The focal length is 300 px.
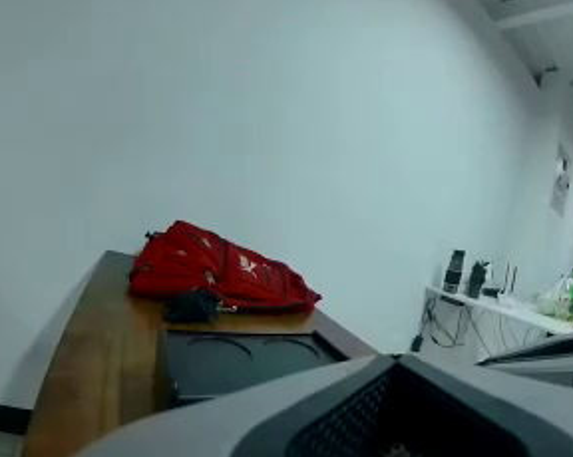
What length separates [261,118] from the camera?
1057 millimetres

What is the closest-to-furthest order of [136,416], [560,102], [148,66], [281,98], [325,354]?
[136,416]
[325,354]
[148,66]
[281,98]
[560,102]

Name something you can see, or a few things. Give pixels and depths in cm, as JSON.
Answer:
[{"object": "box", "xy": [237, 362], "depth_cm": 36.6}]

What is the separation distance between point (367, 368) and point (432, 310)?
1.73m

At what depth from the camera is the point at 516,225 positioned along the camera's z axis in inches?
74.65

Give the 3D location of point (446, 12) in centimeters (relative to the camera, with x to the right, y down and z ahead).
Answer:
(84.3, -127.5, 132.5)

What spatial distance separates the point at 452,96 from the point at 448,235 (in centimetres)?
82.7

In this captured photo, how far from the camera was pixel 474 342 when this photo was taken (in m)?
1.61

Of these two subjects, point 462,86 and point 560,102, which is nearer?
point 462,86

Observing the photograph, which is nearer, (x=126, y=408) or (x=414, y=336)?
(x=126, y=408)

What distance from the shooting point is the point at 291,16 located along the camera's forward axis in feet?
3.35

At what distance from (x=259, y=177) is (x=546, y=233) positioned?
7.453ft

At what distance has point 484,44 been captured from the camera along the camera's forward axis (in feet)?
4.93

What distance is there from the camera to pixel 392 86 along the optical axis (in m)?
1.25

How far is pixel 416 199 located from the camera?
4.634 ft

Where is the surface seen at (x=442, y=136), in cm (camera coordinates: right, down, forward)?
(82.9, -51.6, 143.4)

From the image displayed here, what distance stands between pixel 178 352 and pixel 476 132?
75.74 inches

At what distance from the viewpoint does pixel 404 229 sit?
140.8 cm
